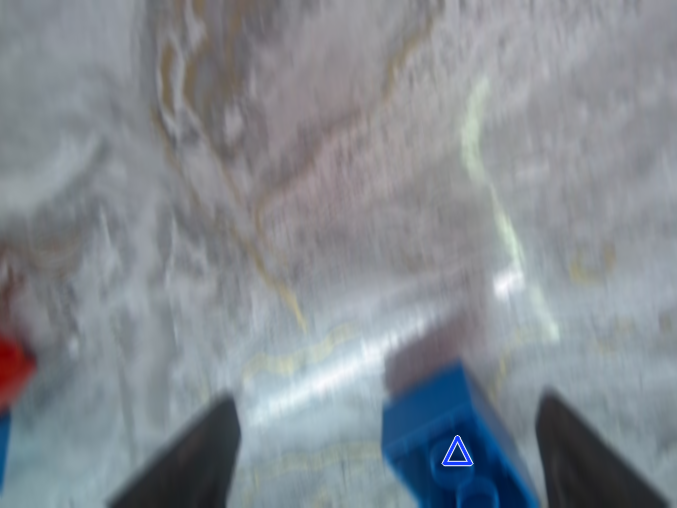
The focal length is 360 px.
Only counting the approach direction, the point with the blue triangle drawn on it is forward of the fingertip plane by 0.4 inches.
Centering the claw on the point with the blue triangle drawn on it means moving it 1.0 inches to the right and 1.2 inches down.
